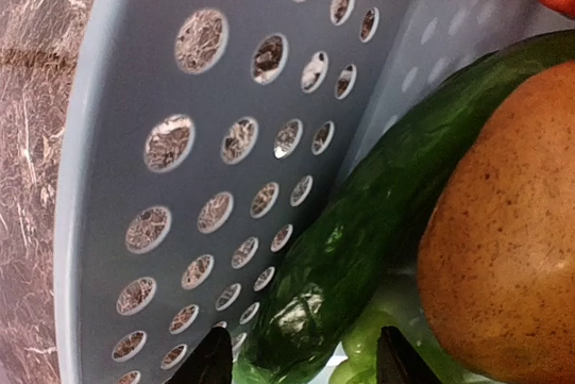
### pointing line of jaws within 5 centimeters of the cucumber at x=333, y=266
Yep

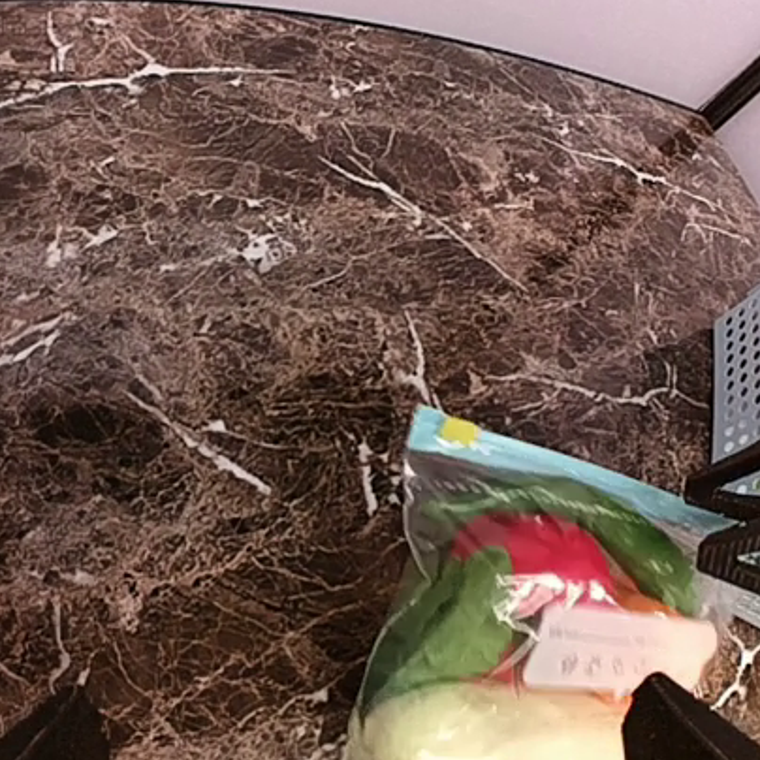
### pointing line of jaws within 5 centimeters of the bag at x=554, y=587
Nope

